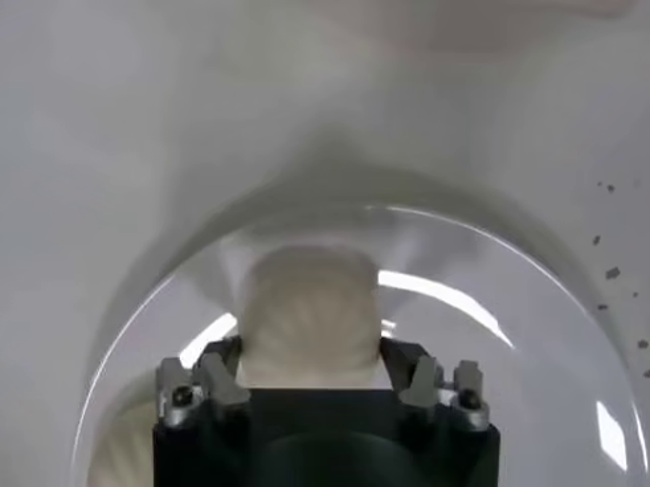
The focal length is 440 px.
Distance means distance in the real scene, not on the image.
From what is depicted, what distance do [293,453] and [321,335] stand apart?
3.88 inches

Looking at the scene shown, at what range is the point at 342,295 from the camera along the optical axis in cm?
23.5

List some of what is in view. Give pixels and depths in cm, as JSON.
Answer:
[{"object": "ridged bun", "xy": [306, 319], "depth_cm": 22.9}]

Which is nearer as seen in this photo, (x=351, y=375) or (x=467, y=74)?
(x=351, y=375)

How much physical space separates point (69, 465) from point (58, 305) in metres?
0.10

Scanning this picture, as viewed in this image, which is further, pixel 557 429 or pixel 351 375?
pixel 557 429

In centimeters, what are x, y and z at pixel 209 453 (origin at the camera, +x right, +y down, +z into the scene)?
(-3.6, 6.5, 13.2)

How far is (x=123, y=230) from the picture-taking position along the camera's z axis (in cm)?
24.9

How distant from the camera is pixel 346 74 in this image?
25.6 centimetres

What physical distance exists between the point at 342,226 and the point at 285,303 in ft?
0.17

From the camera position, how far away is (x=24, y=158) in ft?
0.80

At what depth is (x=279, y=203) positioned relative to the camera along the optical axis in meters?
0.26

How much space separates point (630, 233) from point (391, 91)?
162 millimetres

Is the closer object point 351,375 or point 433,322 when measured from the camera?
point 351,375

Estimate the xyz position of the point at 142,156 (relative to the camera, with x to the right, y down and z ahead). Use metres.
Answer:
(-0.107, -0.051, 0.249)

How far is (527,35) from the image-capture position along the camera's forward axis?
0.26 metres

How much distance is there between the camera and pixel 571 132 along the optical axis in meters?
0.27

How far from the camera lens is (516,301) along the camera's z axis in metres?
0.25
